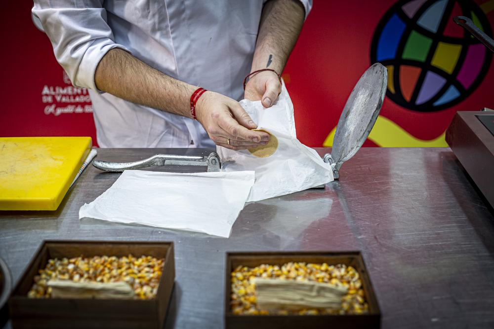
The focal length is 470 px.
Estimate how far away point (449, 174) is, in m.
0.851
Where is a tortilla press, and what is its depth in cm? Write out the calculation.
Position in the image: (343, 136)
Edge pixels: (100, 169), (379, 108)
Span in pixels = sqrt((379 - 100)^2 + (169 - 108)^2) = 286 px
Actual span: about 47.9 cm
Distance from the camera = focal length * actual span / span in pixels = 470 * 47.9 / 286 = 78.7 cm
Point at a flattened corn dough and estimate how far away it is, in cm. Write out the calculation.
Position in the image: (265, 148)
Edge pixels: (254, 156), (275, 136)
Span in pixels = sqrt((275 - 254)^2 + (156 - 136)^2) = 29 px
Actual span: about 5.0 cm
Distance from the camera = focal length * actual span / span in pixels = 470 * 5.0 / 29 = 81.0 cm
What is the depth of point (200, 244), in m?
0.667
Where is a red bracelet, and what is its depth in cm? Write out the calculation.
Position in the image: (260, 71)
Edge pixels: (243, 79), (275, 71)
Span in pixels = sqrt((275 - 243)^2 + (79 - 71)^2) = 33 px
Actual span: about 6.5 cm
Distance from the camera = focal length * actual span / span in pixels = 470 * 6.5 / 33 = 92.6 cm
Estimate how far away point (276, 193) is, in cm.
77.6
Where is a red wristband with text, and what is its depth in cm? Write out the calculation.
Position in the image: (194, 100)
Edge pixels: (192, 117), (199, 88)
Span in pixels = sqrt((199 - 192)^2 + (117 - 88)^2) = 30 px
Actual span: about 5.5 cm
Distance from the camera = focal length * actual span / span in pixels = 470 * 5.5 / 30 = 86.2 cm
